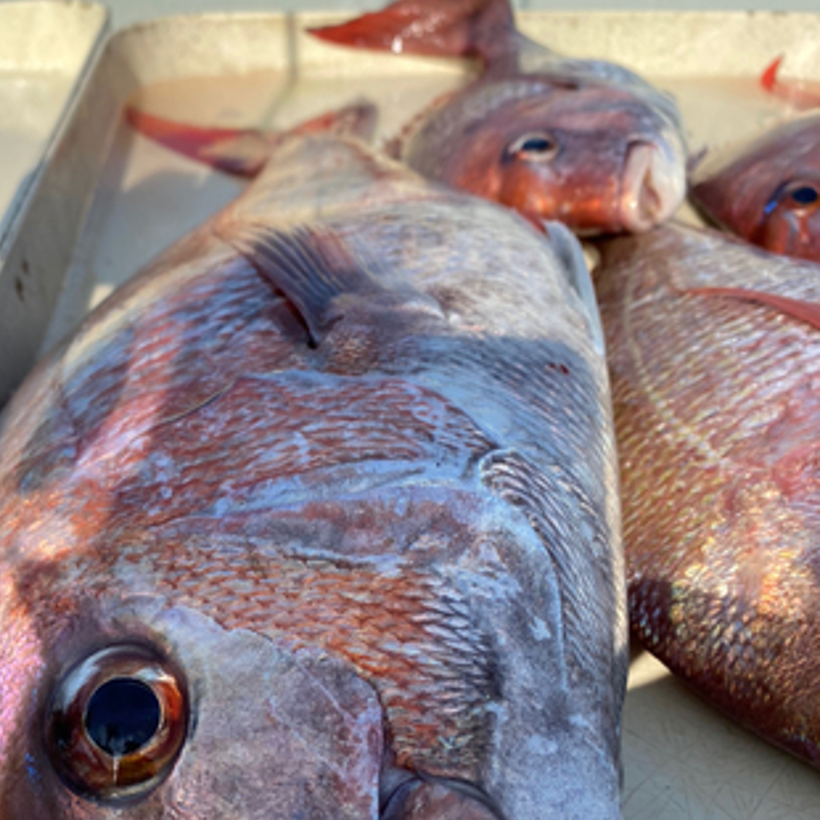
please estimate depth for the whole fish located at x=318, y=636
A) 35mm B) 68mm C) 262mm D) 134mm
C
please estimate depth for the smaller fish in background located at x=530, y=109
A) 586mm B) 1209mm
A
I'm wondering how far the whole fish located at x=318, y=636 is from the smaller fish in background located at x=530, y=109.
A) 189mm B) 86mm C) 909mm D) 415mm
D
